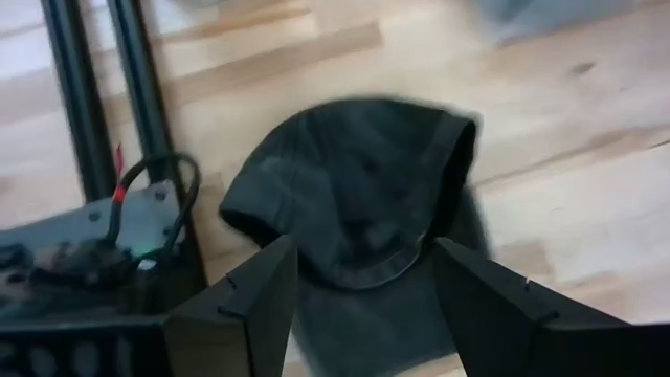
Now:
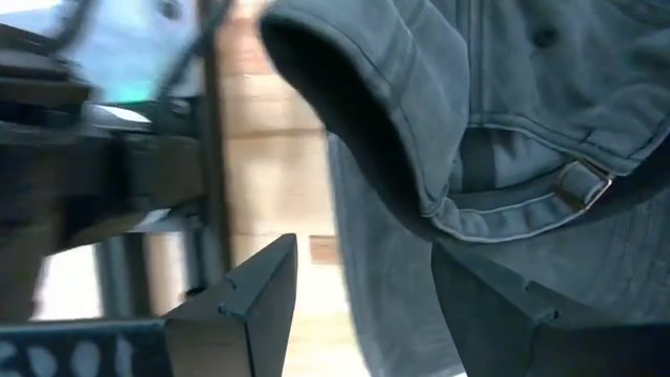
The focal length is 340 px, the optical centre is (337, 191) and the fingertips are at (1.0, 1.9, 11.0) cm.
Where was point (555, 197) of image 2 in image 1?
[405, 250]
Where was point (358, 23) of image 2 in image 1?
[262, 203]
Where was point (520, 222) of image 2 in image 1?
[390, 269]
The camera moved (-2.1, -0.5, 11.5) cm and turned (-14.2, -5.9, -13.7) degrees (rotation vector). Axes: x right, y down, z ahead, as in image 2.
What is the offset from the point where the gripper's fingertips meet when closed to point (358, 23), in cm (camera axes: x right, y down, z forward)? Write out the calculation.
Match in image 1: (262, 203)
Lens distortion: small
With the camera's turn undone = (262, 203) rotated by (14.2, 5.9, 13.7) degrees = (306, 105)
Parallax in y = 105 − 23 = 82 px
Pixels from centre = 105 − 191 = -86 px
Depth = (focal length × move down − pixels from centre × move ahead) ÷ parallax = (340 × (-0.5) − (-86) × 11.5) ÷ 82 = (-170 − (-989)) ÷ 82 = 819 ÷ 82 = 10.0 cm
Right of the camera = (x − centre x) × depth ÷ focal length = (358 − 337) × 10.0 ÷ 340 = 0.6 cm
Down from the camera = (y − centre y) × depth ÷ focal length = (23 − 191) × 10.0 ÷ 340 = -4.9 cm
Offset = (right, down, depth) − fingertips = (0.6, -4.9, 10.0) − (1.0, 1.9, 11.0) = (-0.4, -6.8, -1.0) cm
Between the fingers? no
